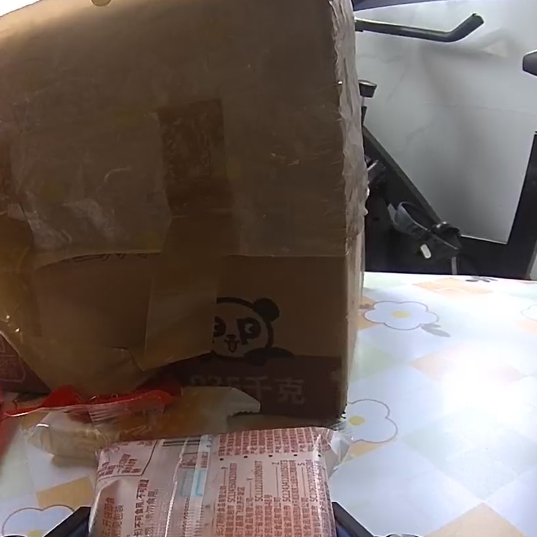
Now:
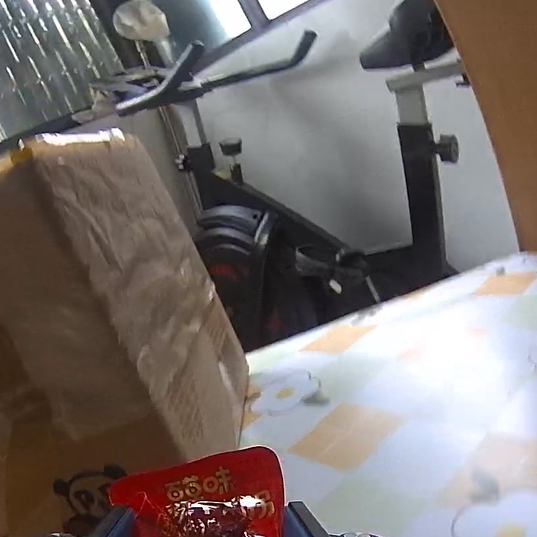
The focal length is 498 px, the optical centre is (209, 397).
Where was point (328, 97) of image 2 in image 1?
[468, 83]
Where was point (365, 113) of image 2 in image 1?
[499, 112]
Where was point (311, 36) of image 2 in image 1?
[478, 21]
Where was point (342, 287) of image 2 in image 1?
[431, 254]
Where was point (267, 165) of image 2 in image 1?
[387, 120]
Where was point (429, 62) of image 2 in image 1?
out of view
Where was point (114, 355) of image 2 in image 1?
[329, 183]
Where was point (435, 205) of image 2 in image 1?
out of view
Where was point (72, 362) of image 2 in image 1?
[281, 174]
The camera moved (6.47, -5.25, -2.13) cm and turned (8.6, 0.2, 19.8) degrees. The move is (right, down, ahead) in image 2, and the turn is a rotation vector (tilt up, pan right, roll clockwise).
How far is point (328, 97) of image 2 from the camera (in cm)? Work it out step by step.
Same point in image 1: (468, 83)
Lens distortion: too large to triangulate
Depth by eye ~ 108.7 cm
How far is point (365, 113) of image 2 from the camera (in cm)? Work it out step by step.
Same point in image 1: (499, 112)
Lens distortion: too large to triangulate
Depth by eye ~ 104.1 cm
